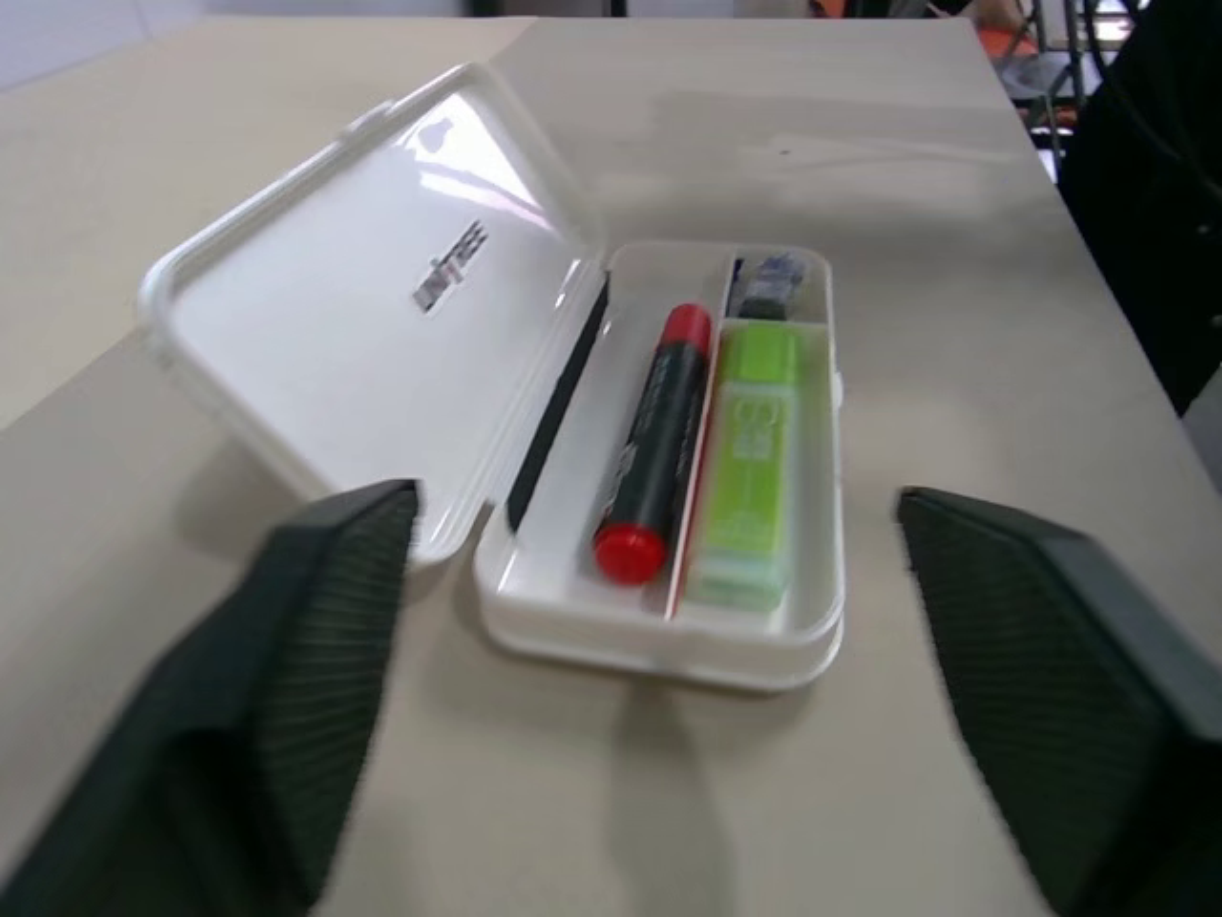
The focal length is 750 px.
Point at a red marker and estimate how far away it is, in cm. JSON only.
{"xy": [650, 444], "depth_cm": 19.2}
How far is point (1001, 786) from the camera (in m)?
0.08
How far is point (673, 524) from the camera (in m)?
0.18
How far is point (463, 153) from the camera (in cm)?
23.2
